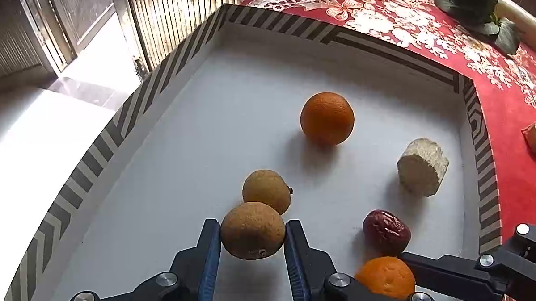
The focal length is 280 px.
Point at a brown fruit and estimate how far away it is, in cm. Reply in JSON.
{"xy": [252, 236], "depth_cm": 10.9}
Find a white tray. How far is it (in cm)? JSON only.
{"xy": [146, 104], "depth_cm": 16.4}
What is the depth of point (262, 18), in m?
0.211
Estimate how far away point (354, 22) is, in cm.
26.7
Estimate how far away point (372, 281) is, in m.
0.105
